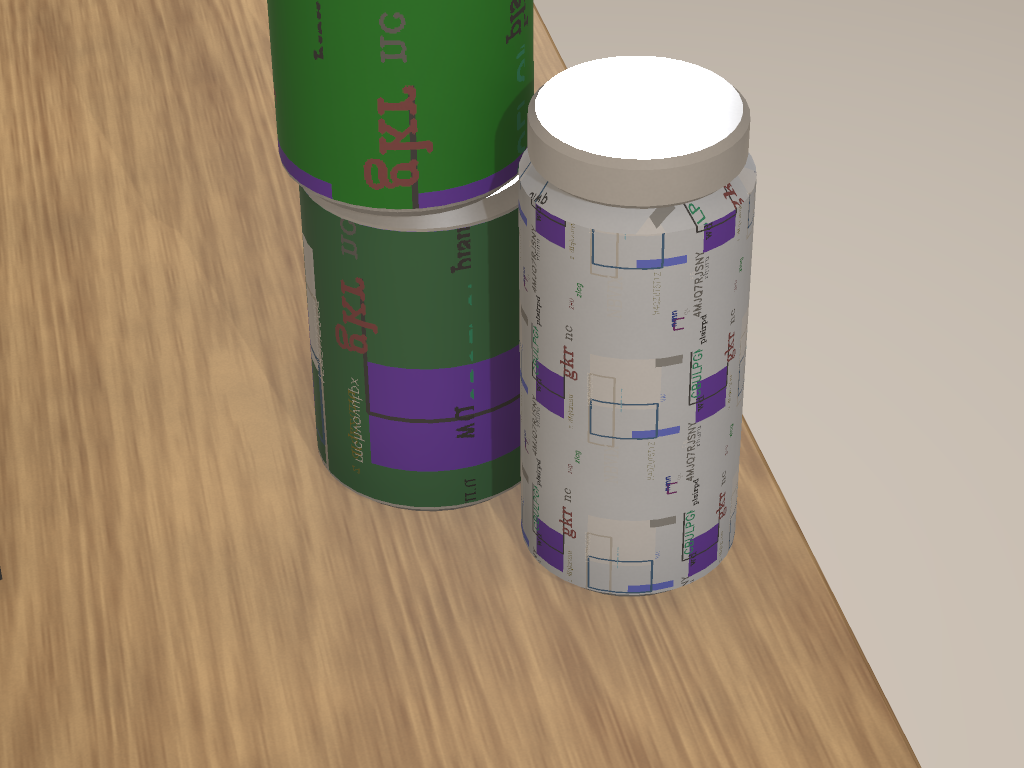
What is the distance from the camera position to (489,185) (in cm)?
67.1

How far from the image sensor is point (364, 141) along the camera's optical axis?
0.654m

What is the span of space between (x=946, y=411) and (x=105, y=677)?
57.65 inches

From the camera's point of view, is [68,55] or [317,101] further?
[68,55]

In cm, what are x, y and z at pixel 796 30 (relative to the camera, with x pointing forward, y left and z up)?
(262.0, -31.2, 38.7)

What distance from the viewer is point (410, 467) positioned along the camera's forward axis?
725mm

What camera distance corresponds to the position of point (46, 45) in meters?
0.986

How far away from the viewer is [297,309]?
2.721 feet

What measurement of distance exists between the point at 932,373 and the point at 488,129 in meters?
1.493

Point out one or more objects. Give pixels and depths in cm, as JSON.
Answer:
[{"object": "jar", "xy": [633, 321], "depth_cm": 64.1}]

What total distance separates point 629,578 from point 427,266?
0.108m

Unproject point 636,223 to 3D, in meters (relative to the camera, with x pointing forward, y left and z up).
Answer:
(0.625, -0.033, 0.042)

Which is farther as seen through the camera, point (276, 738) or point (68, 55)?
point (68, 55)

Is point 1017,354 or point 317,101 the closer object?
point 317,101

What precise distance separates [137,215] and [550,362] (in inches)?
10.60

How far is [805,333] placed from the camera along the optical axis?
215.5 centimetres

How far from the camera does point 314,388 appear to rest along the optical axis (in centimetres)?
74.1

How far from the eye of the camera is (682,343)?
0.648 metres
